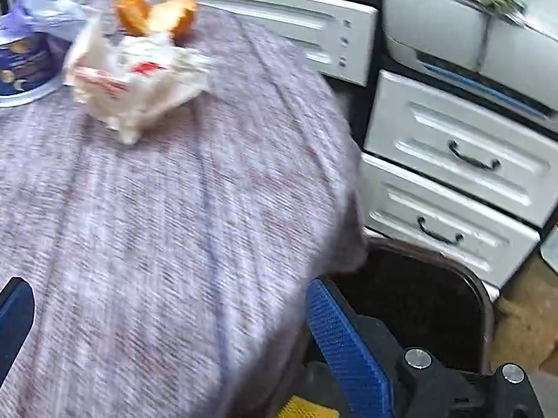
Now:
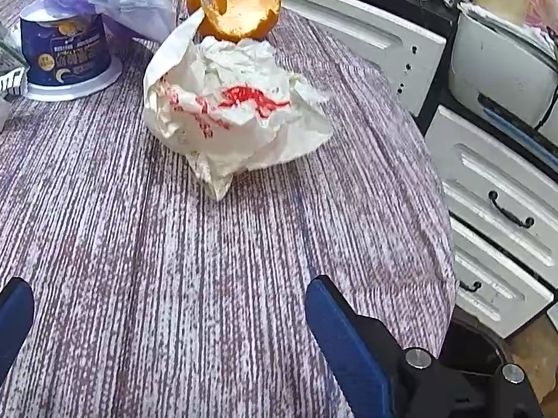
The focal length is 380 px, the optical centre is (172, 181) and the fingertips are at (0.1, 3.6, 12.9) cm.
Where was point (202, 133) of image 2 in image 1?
[109, 97]
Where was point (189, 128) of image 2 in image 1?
[99, 95]
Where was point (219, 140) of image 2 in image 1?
[122, 101]
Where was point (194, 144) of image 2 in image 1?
[104, 106]
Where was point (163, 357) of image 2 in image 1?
[82, 248]
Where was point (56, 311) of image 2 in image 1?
[11, 229]
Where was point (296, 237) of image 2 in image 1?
[192, 163]
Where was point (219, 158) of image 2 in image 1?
[125, 114]
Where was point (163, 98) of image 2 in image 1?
[78, 77]
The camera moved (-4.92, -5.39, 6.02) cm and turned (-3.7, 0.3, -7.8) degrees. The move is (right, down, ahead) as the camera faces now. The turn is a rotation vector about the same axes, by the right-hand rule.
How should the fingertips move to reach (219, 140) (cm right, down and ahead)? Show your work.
Match in image 1: (122, 101)
Lens distortion: small
With the camera's turn undone = (122, 101) rotated by (3.7, -0.3, 7.8) degrees = (132, 69)
Disparity in x = 132 - 219 = -87 px
Pixels from centre = 132 - 172 = -40 px
Depth = (focal length * move right - pixels from centre * move ahead) / disparity = (380 * (-4.92) - (-40) * 6.02) / (-87) = (-1869.6 - (-240.8)) / (-87) = -1628.8 / (-87) = 18.7 cm
Right of the camera = (x - centre x) * depth / focal length = (219 - 172) * 18.7 / 380 = 2.3 cm
Down from the camera = (y - centre y) * depth / focal length = (140 - 181) * 18.7 / 380 = -2.0 cm
From the fingertips = (right, down, depth) - fingertips = (2.3, -2.0, 18.7) - (0.1, 3.6, 12.9) = (2.2, -5.6, 5.8) cm
Between the fingers? no
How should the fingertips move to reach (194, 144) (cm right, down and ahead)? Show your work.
Match in image 1: (104, 106)
Lens distortion: small
With the camera's turn undone = (104, 106) rotated by (3.7, -0.3, 7.8) degrees = (114, 71)
Disparity in x = 114 - 194 = -80 px
Pixels from centre = 114 - 172 = -58 px
Depth = (focal length * move right - pixels from centre * move ahead) / disparity = (380 * (-4.92) - (-58) * 6.02) / (-80) = (-1869.6 - (-349.16)) / (-80) = -1520.44 / (-80) = 19.0 cm
Right of the camera = (x - centre x) * depth / focal length = (194 - 172) * 19.0 / 380 = 1.1 cm
Down from the camera = (y - centre y) * depth / focal length = (144 - 181) * 19.0 / 380 = -1.9 cm
From the fingertips = (right, down, depth) - fingertips = (1.1, -1.9, 19.0) - (0.1, 3.6, 12.9) = (1.0, -5.5, 6.1) cm
Between the fingers? no
